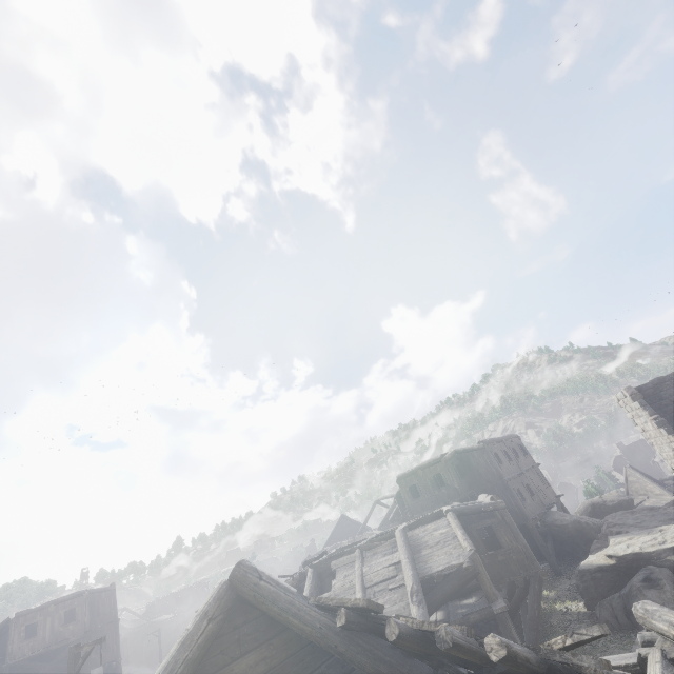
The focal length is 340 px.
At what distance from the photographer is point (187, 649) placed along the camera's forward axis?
466cm

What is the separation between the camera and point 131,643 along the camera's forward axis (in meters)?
52.3

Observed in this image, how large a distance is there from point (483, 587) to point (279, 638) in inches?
398

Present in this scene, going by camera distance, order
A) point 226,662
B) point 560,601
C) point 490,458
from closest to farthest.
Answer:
point 226,662 < point 560,601 < point 490,458

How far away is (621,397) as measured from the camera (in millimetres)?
20562

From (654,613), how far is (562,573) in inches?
824

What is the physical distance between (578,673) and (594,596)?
590 inches

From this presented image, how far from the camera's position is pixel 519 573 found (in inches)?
555

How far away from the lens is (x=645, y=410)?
757 inches

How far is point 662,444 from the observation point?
19.0 meters

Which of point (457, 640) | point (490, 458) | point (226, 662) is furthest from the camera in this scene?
point (490, 458)

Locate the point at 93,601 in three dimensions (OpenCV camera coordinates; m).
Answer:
(-21.92, 23.81, 30.30)

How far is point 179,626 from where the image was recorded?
211 ft

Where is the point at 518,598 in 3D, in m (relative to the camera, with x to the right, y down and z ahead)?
(8.22, 11.85, 15.26)

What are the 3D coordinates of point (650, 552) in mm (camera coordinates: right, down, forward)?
(12936, 8892, 13914)

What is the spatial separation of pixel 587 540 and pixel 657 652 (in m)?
21.4

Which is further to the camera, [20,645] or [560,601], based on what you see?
[20,645]

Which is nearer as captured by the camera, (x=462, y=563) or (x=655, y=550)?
(x=462, y=563)

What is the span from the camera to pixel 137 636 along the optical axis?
177ft

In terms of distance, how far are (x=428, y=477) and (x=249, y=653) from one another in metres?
22.4

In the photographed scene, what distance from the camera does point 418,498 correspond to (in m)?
25.5

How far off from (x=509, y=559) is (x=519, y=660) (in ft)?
44.2
